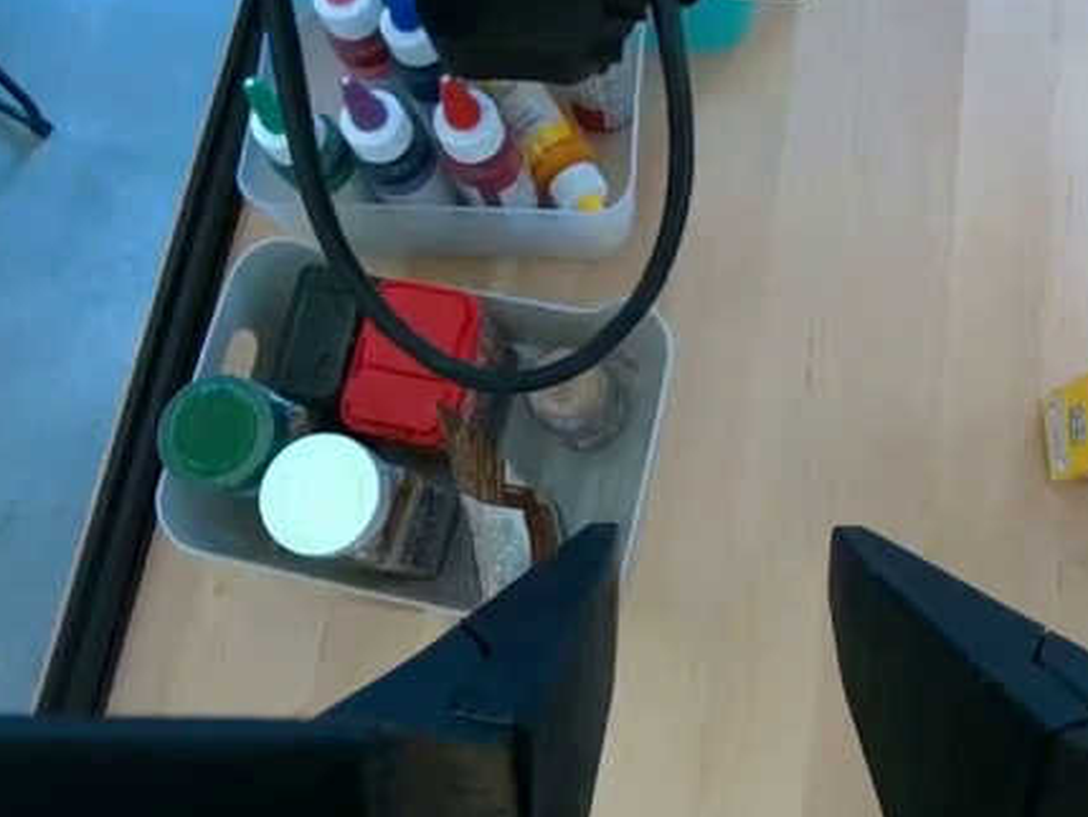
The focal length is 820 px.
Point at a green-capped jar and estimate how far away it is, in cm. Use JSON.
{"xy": [221, 430], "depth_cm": 30.3}
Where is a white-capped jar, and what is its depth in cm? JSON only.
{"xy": [323, 490], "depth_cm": 29.4}
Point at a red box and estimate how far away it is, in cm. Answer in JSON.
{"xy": [391, 402], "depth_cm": 33.1}
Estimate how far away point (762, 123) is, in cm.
44.2
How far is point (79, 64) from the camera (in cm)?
147.3
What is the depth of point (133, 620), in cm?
39.9
